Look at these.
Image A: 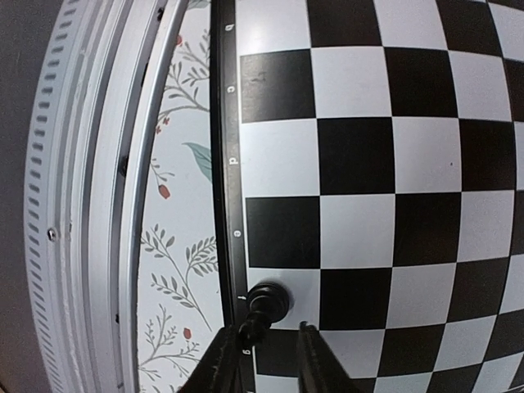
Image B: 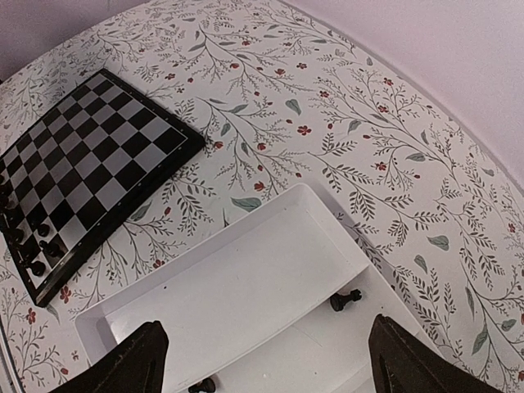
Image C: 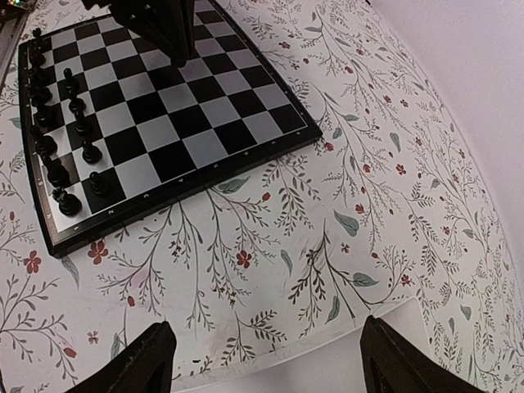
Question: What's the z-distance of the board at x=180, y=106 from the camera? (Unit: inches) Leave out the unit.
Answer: 9.8

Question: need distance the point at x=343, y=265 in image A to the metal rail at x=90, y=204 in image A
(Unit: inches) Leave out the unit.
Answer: 6.1

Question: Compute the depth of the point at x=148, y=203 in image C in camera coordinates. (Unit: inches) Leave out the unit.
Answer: 8.2

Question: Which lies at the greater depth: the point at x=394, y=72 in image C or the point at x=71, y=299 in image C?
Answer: point at x=394, y=72 in image C

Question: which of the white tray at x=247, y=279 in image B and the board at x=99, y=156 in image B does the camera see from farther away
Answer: board

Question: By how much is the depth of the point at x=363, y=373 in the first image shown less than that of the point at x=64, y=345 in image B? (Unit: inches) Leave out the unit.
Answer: 4.0

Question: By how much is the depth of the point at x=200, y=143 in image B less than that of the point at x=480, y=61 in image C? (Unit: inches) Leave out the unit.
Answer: 2.1

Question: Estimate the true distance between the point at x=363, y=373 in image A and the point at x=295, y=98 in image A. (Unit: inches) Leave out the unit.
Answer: 5.3

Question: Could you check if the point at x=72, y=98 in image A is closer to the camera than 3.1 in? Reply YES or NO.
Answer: NO

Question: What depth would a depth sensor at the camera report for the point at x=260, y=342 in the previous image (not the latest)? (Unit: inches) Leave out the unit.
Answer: 9.0

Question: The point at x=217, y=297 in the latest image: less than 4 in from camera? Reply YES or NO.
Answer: NO

